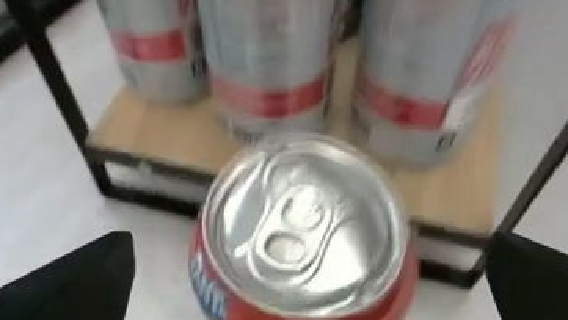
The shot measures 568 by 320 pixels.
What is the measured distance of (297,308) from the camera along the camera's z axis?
4.64 inches

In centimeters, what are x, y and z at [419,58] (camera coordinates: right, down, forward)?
(4.9, -3.7, 18.6)

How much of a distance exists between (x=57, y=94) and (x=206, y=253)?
0.439 ft

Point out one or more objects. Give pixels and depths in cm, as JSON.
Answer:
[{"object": "red can", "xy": [302, 286], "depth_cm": 12.0}]

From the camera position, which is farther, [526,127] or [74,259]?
[526,127]

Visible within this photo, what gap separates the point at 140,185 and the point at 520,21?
0.193m

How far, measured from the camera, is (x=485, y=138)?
0.818 feet

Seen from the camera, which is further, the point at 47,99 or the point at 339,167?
the point at 47,99

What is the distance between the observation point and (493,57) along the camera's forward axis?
7.37 inches

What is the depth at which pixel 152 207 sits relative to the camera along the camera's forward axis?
278 millimetres

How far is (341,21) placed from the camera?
19.9cm

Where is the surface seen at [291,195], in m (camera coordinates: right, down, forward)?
(0.002, 0.009, 0.132)

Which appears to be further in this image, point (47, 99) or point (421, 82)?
point (47, 99)

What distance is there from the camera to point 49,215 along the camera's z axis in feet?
0.903

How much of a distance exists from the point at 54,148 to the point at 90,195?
4.7 cm

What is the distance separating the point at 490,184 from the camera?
0.765 ft

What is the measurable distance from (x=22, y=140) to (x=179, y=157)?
13.3cm

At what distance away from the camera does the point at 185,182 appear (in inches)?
9.77
